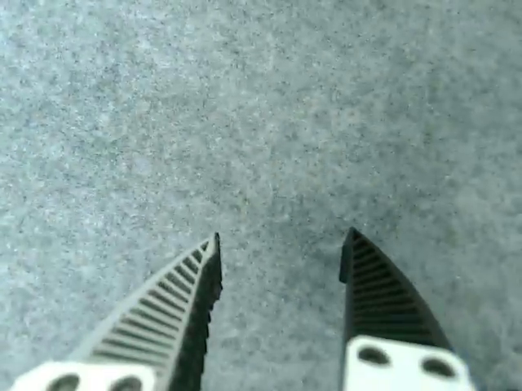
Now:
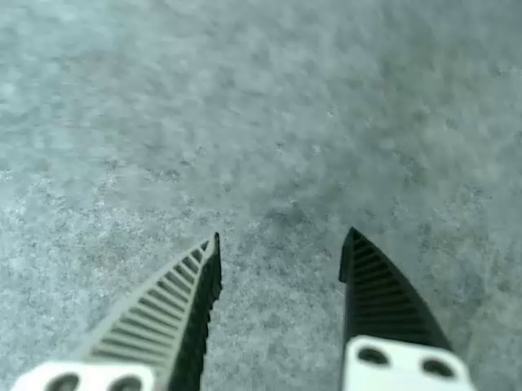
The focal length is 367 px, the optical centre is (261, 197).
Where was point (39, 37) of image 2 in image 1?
[136, 76]
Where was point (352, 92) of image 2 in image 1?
[398, 155]
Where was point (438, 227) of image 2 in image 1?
[463, 284]
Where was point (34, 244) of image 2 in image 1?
[105, 255]
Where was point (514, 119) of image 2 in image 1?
out of view
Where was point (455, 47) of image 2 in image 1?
[491, 127]
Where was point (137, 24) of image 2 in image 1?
[221, 75]
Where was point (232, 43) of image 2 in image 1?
[299, 101]
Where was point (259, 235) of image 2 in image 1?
[303, 271]
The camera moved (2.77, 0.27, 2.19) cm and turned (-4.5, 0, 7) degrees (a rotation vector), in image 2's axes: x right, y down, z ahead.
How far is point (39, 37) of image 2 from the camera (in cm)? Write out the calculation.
Match in image 1: (136, 76)
Lens distortion: small
Without the rotation = (136, 76) rotated by (4.5, 0, -7) degrees = (117, 60)
Disparity in x = 117 - 39 = 78 px
Pixels from centre = 117 - 261 = -144 px
Depth = (focal length * move right - pixels from centre * move ahead) / disparity = (367 * 2.77 - (-144) * 2.19) / 78 = (1016.59 - (-315.36)) / 78 = 1331.95 / 78 = 17.1 cm
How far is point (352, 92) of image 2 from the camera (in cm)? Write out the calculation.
Match in image 1: (398, 155)
Lens distortion: small
Without the rotation = (398, 155) rotated by (4.5, 0, -7) degrees = (392, 109)
Disparity in x = 392 - 352 = 40 px
Pixels from centre = 392 - 261 = 131 px
Depth = (focal length * move right - pixels from centre * move ahead) / disparity = (367 * 2.77 - 131 * 2.19) / 40 = (1016.59 - 286.89) / 40 = 729.7 / 40 = 18.2 cm
